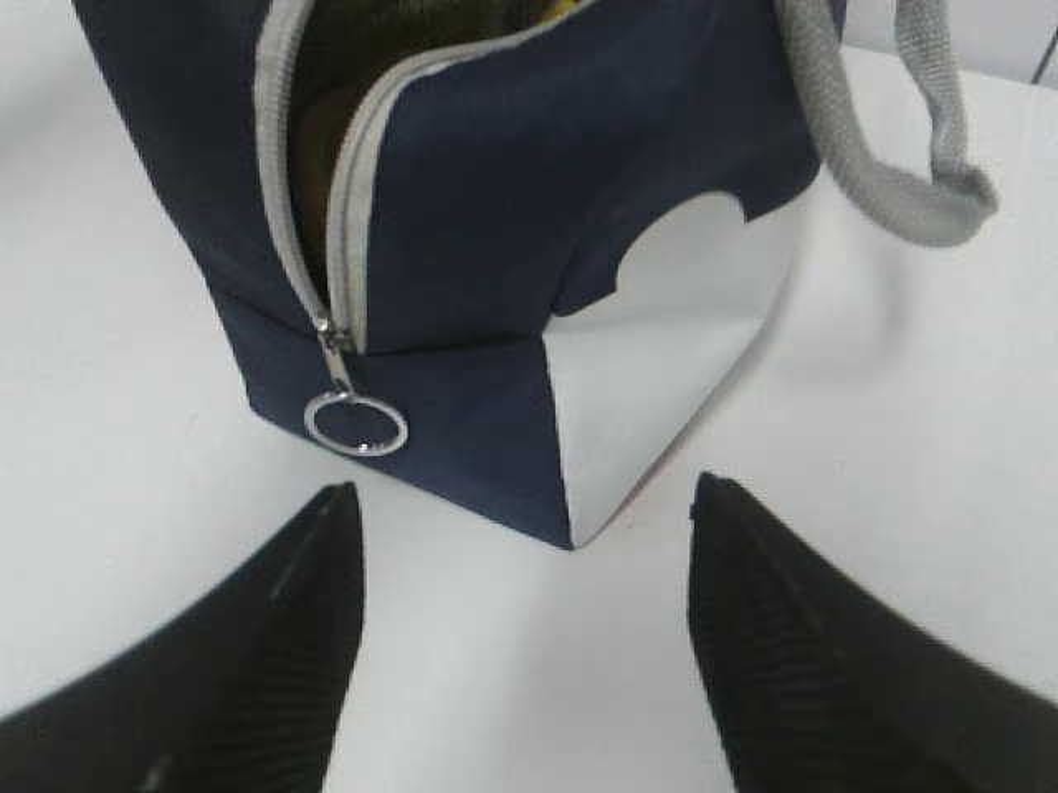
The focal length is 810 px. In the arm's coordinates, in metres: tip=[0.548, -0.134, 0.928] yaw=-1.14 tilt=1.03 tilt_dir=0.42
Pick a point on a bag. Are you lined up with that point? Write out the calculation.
Bag: at (409, 190)
Spot straight below the gripper: (505, 743)
Error right in the image ≈ -0.022 m
Error up in the image ≈ 0.074 m
Image right, in the arm's axes = (cos(yaw), sin(yaw)) = (cos(-1.14), sin(-1.14)) = (0.418, -0.909)
Image up, in the arm's axes = (-sin(yaw), cos(yaw)) = (0.909, 0.418)
Move = error right × image right + error up × image up = -0.022 × (0.418, -0.909) + 0.074 × (0.909, 0.418) = (0.058, 0.051) m
New position = tip + move = (0.548, -0.134) + (0.058, 0.051) = (0.606, -0.083) m
Distance to move = √(0.058² + 0.051²) = 0.077 m
Lined up (within 0.02 m)? 0.077 ≥ 0.02, so no
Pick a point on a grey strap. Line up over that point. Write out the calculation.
Grey strap: at (938, 213)
Spot straight below the gripper: (505, 743)
Error right in the image ≈ 0.105 m
Error up in the image ≈ 0.097 m
Image right, in the arm's axes = (cos(yaw), sin(yaw)) = (cos(-1.14), sin(-1.14)) = (0.418, -0.909)
Image up, in the arm's axes = (-sin(yaw), cos(yaw)) = (0.909, 0.418)
Move = error right × image right + error up × image up = 0.105 × (0.418, -0.909) + 0.097 × (0.909, 0.418) = (0.132, -0.055) m
New position = tip + move = (0.548, -0.134) + (0.132, -0.055) = (0.680, -0.189) m
Distance to move = √(0.132² + (-0.055)²) = 0.143 m
Lined up already (within 0.02 m)? 0.143 ≥ 0.02, so no
